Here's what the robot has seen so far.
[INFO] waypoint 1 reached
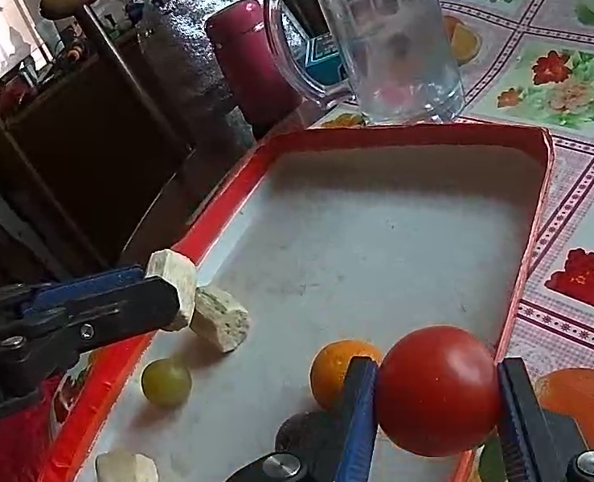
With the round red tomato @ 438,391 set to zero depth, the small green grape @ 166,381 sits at fifteen centimetres.
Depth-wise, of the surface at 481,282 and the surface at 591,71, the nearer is the surface at 481,282.
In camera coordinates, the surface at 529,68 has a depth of thirty-four centimetres.
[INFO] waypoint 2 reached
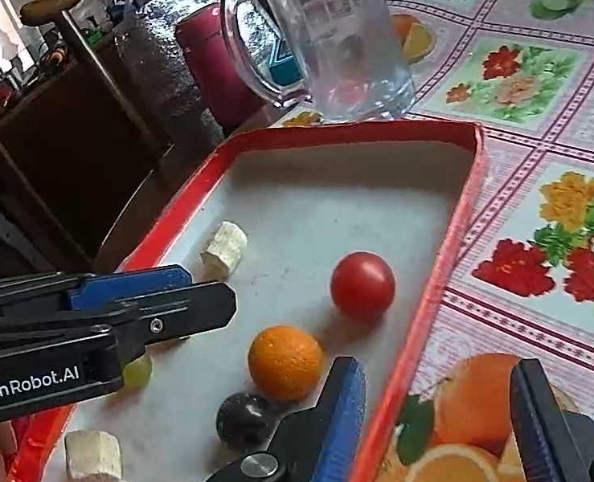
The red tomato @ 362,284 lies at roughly twenty-two centimetres from the camera.
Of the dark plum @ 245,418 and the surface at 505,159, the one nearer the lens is the dark plum @ 245,418.
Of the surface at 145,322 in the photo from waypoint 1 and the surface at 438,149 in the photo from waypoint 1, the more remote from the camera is the surface at 438,149 in the photo from waypoint 1.
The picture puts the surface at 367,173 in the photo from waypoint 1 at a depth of thirty-two centimetres.
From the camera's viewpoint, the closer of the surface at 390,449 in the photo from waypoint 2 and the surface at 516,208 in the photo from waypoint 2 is the surface at 390,449 in the photo from waypoint 2.
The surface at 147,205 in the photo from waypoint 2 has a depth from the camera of fifty-two centimetres.
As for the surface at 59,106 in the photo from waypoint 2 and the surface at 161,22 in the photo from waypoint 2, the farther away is the surface at 59,106 in the photo from waypoint 2.
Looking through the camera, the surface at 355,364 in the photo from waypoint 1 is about twelve centimetres away.
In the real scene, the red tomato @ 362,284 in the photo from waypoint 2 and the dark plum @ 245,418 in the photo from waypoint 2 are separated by eight centimetres, point to point.
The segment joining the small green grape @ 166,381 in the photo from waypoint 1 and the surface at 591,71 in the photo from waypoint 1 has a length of thirty-five centimetres.
